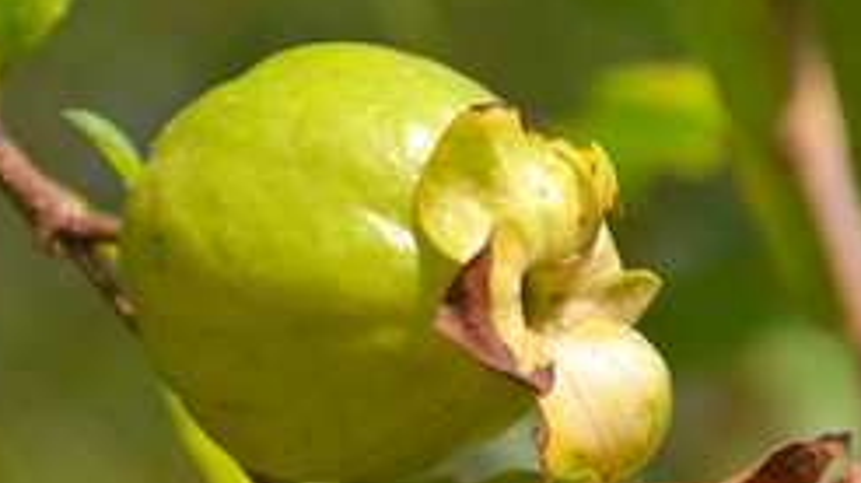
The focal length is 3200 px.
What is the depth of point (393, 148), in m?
0.313
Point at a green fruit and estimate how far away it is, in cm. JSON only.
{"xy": [309, 267], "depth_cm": 30.8}
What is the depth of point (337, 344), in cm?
30.7
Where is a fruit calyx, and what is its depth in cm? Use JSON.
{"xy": [547, 288], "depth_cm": 31.4}
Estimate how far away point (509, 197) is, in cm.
30.8
